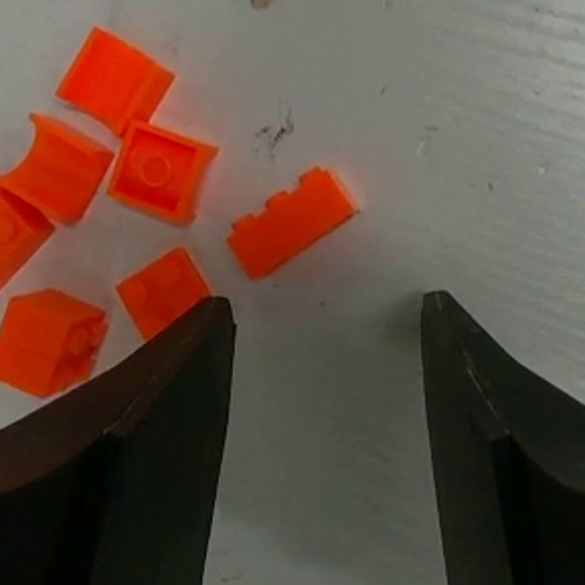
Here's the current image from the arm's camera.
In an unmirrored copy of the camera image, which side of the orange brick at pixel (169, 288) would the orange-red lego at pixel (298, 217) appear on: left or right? right
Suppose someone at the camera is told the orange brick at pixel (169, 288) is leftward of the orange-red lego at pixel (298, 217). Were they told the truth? yes
